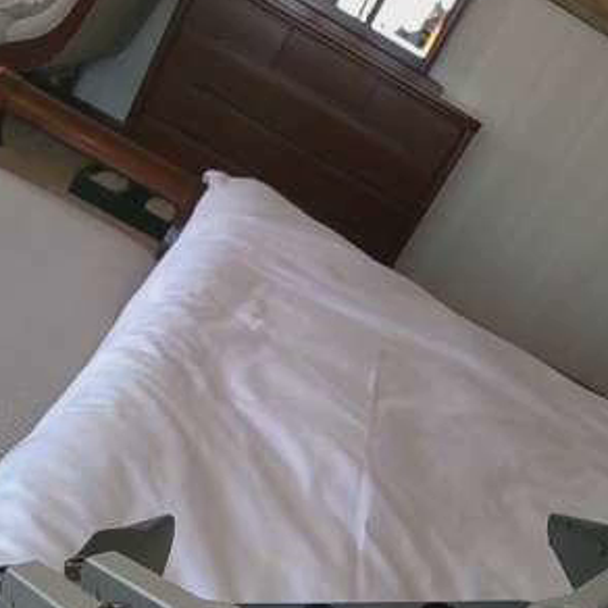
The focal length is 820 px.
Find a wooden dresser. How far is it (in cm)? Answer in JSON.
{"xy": [261, 92], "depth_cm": 302.2}
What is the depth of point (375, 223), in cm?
318.0
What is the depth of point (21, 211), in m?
1.480
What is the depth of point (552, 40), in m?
3.328
